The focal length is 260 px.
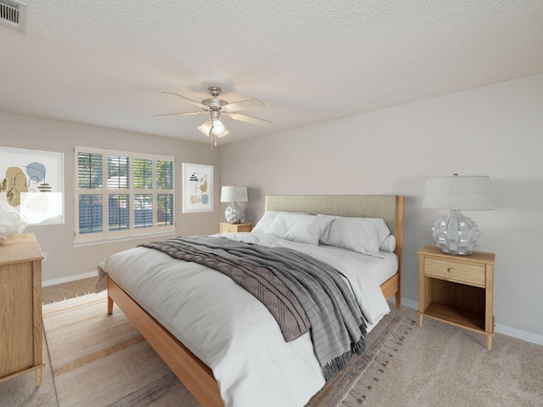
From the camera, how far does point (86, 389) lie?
1.72 m

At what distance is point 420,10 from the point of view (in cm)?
150

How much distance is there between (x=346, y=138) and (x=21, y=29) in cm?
322

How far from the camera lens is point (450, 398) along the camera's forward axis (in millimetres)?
1670

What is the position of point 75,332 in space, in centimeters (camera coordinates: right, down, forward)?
(-182, 119, 239)

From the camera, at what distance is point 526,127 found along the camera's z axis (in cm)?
234

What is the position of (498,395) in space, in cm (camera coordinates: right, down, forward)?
(147, 124, 170)

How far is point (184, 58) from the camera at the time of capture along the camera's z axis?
1986 millimetres

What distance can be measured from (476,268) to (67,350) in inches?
137

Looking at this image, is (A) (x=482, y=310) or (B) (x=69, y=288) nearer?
(A) (x=482, y=310)

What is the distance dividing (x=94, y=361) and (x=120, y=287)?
0.58 metres

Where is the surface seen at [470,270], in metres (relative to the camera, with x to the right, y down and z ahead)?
(1.71, 0.58, 2.27)

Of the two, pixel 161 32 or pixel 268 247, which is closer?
pixel 161 32

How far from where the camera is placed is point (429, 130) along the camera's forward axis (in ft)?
9.38

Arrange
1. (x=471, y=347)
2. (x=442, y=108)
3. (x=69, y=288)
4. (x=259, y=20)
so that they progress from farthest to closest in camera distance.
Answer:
(x=69, y=288) > (x=442, y=108) > (x=471, y=347) > (x=259, y=20)

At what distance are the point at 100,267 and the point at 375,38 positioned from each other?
10.4 feet

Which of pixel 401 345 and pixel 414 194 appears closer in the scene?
pixel 401 345

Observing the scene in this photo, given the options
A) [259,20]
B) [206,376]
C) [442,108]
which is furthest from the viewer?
[442,108]

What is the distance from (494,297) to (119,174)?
201 inches

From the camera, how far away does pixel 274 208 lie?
14.3 ft

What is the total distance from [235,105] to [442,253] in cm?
235

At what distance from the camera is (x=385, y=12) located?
1518 millimetres

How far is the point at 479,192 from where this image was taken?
220 centimetres
